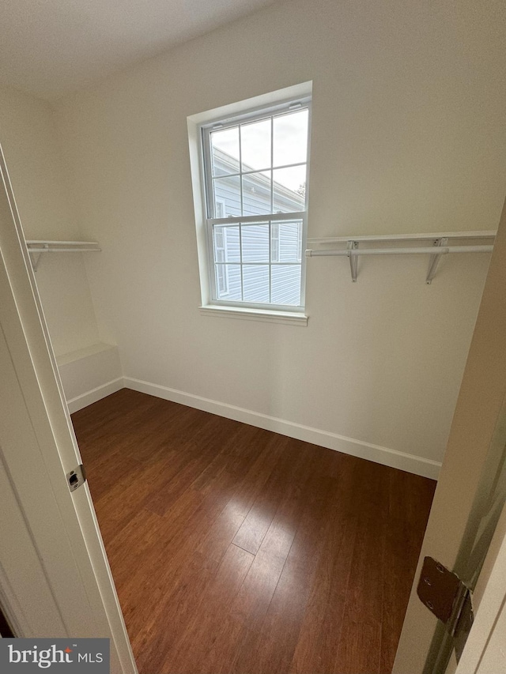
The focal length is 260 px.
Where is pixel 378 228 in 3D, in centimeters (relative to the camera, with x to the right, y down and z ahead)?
(71, -61, 146)

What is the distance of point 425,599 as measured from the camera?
40 cm

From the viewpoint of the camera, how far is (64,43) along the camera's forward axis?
5.28 ft

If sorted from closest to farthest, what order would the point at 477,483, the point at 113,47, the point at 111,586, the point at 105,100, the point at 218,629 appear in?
the point at 477,483 < the point at 111,586 < the point at 218,629 < the point at 113,47 < the point at 105,100

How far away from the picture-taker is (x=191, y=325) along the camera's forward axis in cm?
228

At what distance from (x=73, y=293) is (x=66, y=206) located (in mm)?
818

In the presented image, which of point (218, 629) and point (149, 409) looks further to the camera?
point (149, 409)

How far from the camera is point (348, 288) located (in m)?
1.62

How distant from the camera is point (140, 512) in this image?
150cm

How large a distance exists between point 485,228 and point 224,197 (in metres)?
1.62

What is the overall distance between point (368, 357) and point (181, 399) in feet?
5.86

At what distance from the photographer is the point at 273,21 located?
1.41m

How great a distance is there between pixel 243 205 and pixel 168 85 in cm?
89

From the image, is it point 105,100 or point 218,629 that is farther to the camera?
point 105,100

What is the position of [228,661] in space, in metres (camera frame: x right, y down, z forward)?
(-0.09, 1.19, 0.95)

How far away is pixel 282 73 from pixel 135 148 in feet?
3.93

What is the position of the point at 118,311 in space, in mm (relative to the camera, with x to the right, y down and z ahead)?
(-1370, -259, 2645)

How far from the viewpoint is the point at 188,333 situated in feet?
7.63

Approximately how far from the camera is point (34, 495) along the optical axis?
1.69 feet

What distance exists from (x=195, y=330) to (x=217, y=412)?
0.79m

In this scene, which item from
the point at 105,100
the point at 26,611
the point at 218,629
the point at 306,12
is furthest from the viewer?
the point at 105,100

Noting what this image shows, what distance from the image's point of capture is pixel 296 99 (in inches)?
62.4

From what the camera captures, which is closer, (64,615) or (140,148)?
(64,615)
